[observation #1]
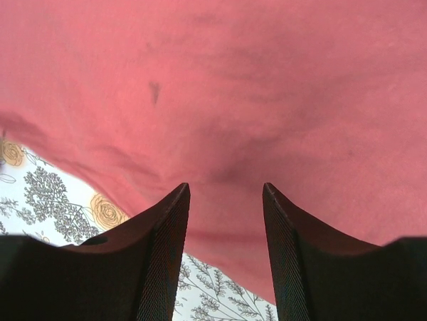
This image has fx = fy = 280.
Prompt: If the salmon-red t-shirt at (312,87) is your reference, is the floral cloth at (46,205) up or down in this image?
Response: Down.

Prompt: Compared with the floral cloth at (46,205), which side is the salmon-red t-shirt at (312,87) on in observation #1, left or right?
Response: Right.

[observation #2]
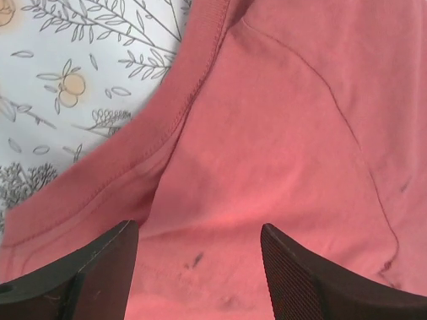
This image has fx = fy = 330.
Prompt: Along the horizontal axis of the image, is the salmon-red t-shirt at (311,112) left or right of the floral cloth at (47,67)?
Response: Right.

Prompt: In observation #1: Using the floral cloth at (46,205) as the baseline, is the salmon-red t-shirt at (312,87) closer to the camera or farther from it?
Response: Closer.

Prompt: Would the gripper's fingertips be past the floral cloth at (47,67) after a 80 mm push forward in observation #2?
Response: Yes.

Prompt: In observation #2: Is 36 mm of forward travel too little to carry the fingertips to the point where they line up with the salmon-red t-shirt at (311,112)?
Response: Yes.

